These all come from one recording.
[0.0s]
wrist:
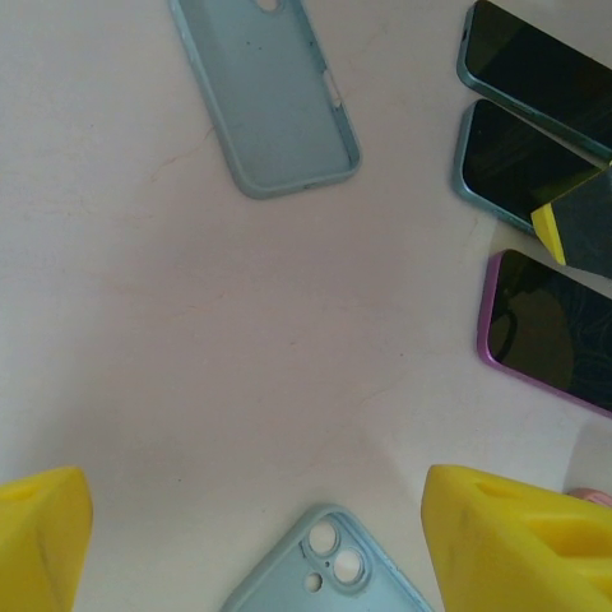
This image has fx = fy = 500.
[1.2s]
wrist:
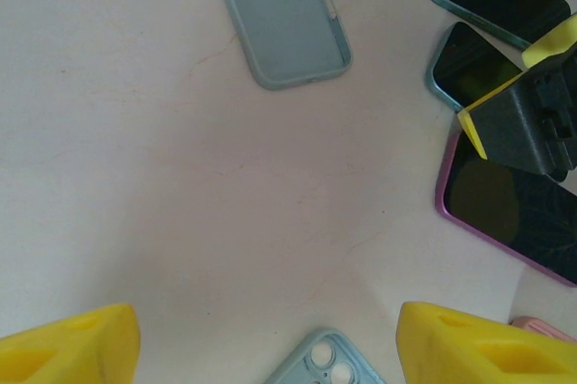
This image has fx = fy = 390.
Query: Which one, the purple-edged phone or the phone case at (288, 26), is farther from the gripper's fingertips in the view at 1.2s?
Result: the purple-edged phone
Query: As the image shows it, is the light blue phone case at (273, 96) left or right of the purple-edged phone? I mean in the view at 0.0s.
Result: left
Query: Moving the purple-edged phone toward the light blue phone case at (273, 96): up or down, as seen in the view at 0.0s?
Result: up
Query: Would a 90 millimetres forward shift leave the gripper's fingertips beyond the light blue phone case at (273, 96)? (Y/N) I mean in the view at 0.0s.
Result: N
